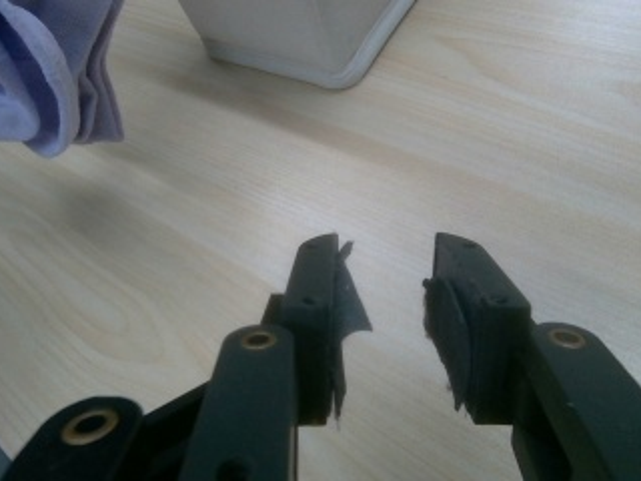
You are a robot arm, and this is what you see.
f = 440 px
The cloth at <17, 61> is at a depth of 15.0 centimeters.
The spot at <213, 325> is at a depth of 17.8 centimeters.
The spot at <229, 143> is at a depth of 22.2 centimeters.
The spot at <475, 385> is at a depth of 7.2 centimeters.
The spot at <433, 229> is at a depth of 16.9 centimeters.
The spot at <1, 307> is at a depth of 21.4 centimeters.
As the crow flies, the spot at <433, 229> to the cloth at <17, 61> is 15.7 centimeters.
